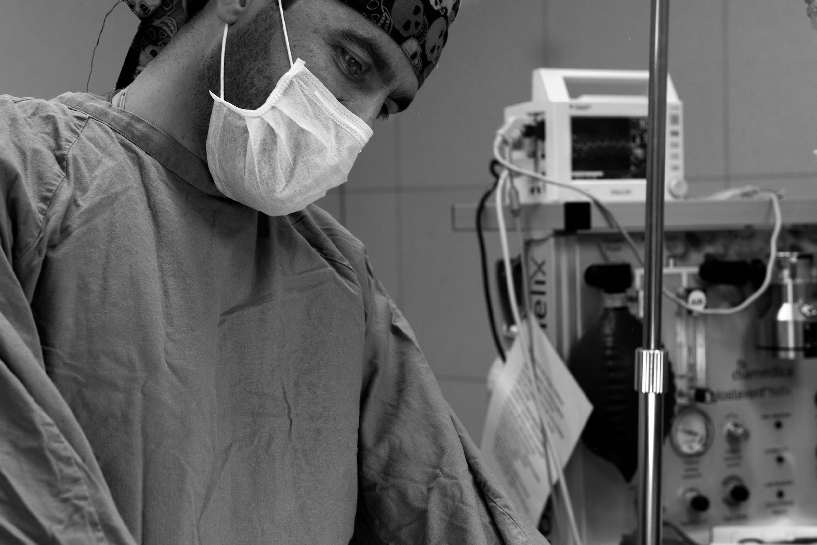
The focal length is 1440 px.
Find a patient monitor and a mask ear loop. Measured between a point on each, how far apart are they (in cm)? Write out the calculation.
Patient monitor: at (593, 136), depth ≈ 189.1 cm
Mask ear loop: at (283, 27), depth ≈ 132.5 cm
Offset in the image plane ≈ 36.4 cm
Depth offset = 189.1 - 132.5 = 56.6 cm
Straight-line distance = √(offset in the image plane² + depth offset²) = √(36.4² + 56.6²) = 67.3 cm
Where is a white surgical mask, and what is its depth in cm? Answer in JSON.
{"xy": [283, 141], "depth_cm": 131.2}
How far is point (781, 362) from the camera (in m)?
1.80
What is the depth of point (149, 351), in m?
1.21
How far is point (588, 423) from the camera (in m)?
1.71
